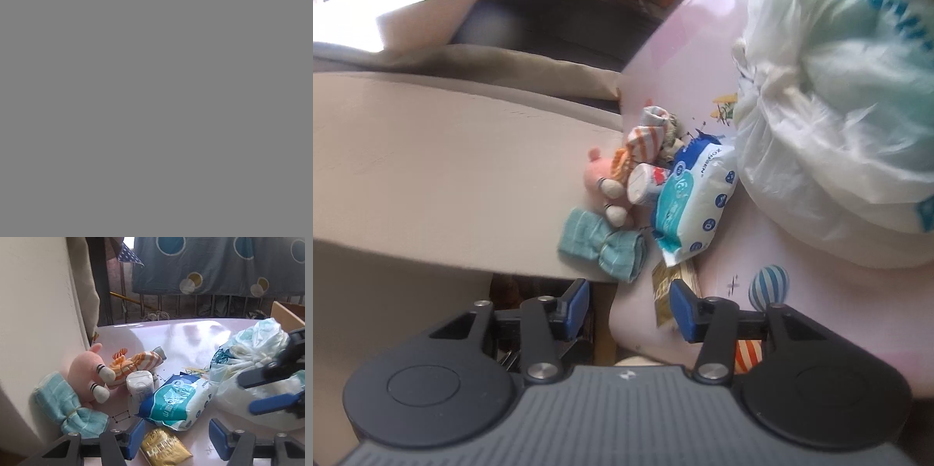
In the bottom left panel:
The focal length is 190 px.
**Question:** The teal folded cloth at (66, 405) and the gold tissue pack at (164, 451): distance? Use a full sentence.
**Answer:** A straight line from the teal folded cloth at (66, 405) to the gold tissue pack at (164, 451) would be 17.0 centimetres long.

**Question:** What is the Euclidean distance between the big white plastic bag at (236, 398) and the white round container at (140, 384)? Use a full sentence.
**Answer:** The white round container at (140, 384) lies at a distance from the big white plastic bag at (236, 398) of about 15.9 centimetres.

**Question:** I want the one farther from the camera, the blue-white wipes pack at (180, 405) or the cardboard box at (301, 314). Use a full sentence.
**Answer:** Of the blue-white wipes pack at (180, 405) and the cardboard box at (301, 314), the more remote from the camera is the cardboard box.

